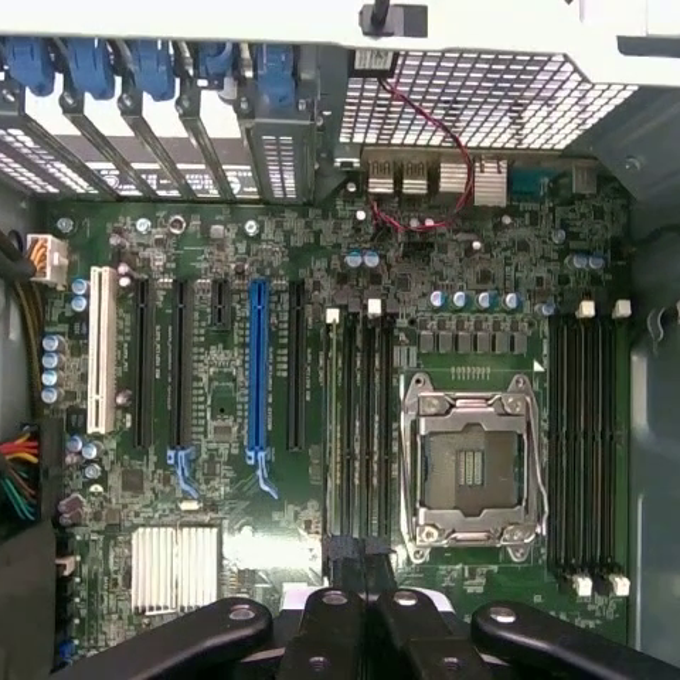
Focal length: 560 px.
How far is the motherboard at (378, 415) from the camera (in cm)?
30.9
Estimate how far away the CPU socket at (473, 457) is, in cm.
30.7
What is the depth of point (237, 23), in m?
0.157
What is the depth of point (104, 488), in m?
0.301
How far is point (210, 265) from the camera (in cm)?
30.7
